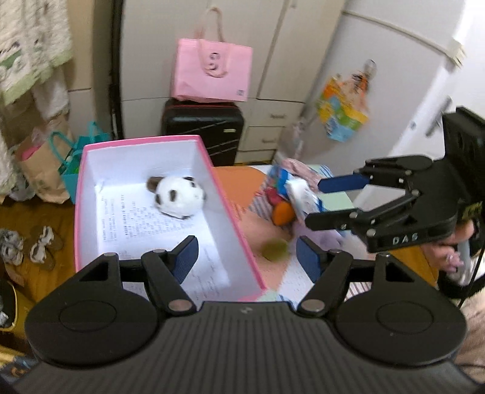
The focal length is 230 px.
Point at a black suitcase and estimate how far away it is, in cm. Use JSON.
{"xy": [218, 122], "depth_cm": 90.2}
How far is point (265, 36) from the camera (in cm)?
87.5
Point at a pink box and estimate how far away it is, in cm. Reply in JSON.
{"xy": [118, 218], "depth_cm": 34.4}
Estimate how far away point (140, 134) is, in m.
1.03
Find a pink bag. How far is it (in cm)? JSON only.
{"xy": [212, 71], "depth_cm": 82.4}
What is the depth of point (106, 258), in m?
0.08
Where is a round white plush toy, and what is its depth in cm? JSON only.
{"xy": [179, 197], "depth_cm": 33.8}
